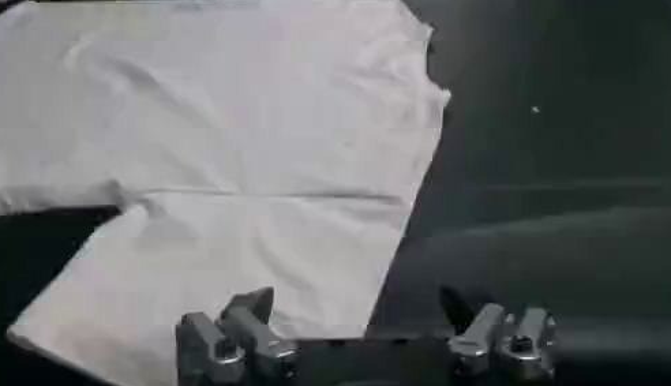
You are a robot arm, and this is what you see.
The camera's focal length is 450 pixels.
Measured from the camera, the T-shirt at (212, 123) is 16.0 in away.
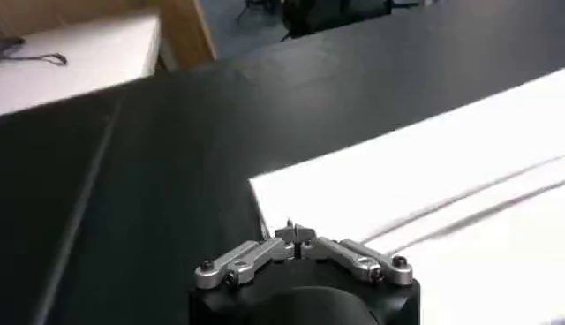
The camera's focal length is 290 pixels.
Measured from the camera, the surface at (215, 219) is 11.9 in away.
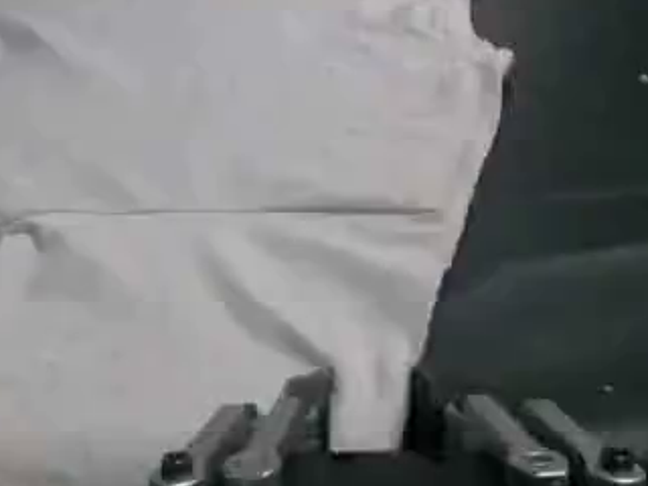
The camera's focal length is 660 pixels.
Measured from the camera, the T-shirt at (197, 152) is 12.4 in away.
